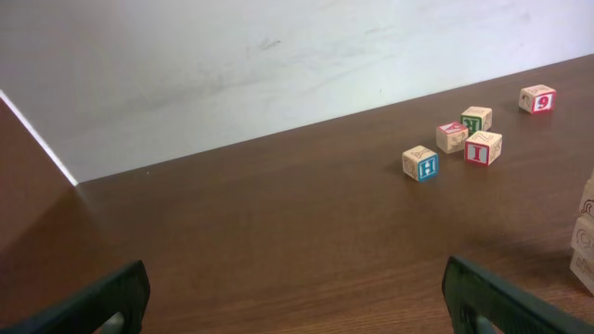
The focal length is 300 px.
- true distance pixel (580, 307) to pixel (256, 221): 32 cm
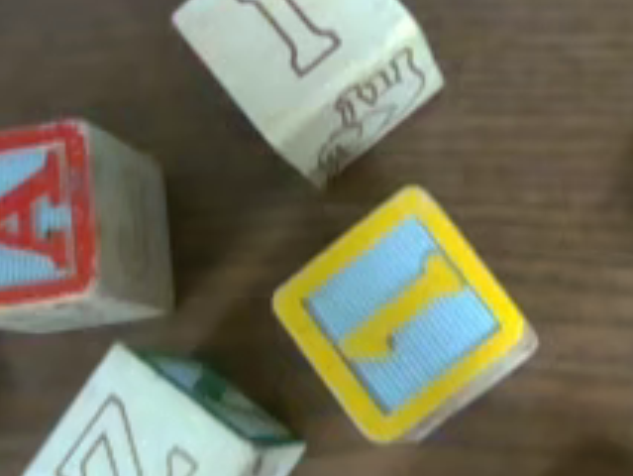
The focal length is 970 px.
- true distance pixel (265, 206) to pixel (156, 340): 3 cm
